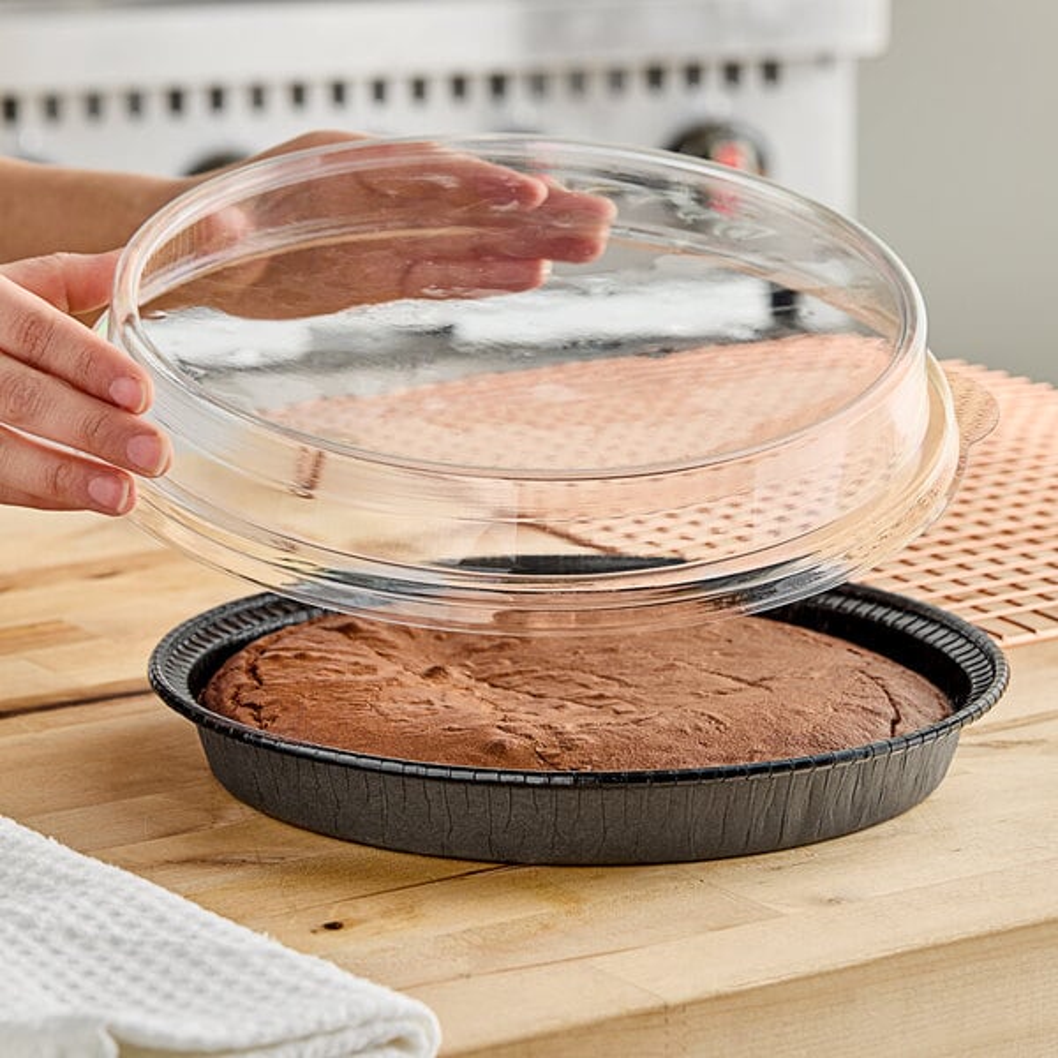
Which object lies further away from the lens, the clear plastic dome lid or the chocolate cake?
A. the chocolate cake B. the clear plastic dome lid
B
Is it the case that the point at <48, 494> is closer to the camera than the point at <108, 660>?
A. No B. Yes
B
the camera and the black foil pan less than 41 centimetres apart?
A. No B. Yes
A
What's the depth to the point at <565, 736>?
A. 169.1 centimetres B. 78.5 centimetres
B
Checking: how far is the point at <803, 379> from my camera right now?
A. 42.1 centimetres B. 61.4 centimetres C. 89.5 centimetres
C
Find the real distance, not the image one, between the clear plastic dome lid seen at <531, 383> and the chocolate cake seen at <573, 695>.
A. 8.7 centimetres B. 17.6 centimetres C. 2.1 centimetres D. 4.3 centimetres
B
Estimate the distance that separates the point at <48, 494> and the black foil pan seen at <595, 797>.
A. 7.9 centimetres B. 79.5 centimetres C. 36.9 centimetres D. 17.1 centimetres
D
